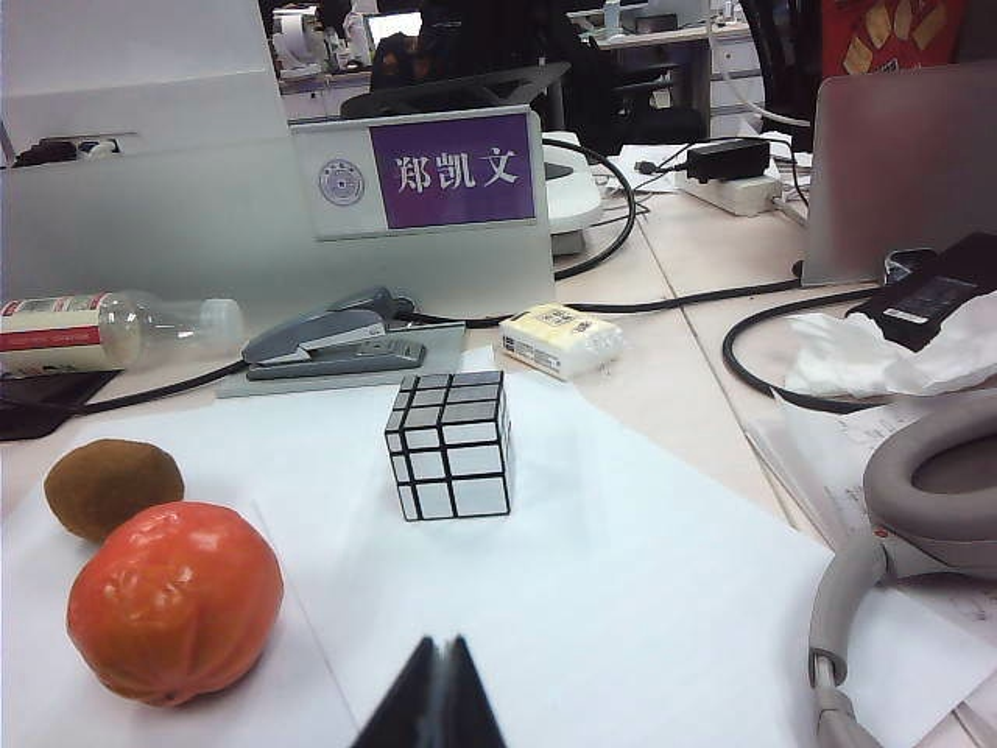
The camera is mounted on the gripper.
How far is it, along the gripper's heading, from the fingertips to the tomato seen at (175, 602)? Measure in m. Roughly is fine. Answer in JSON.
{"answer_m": 0.11}
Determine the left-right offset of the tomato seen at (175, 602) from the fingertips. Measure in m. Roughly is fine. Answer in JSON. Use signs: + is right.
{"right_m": -0.11}
